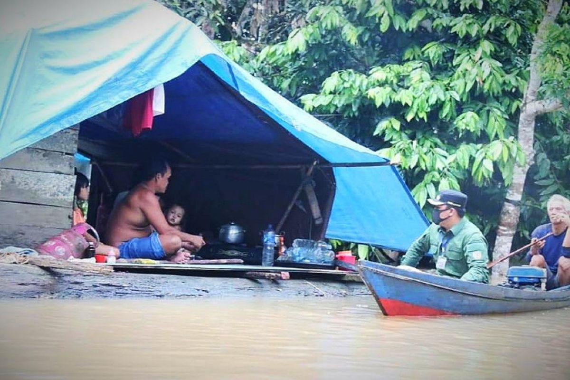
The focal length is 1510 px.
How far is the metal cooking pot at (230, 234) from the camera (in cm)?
1500.0
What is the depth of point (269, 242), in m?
13.812
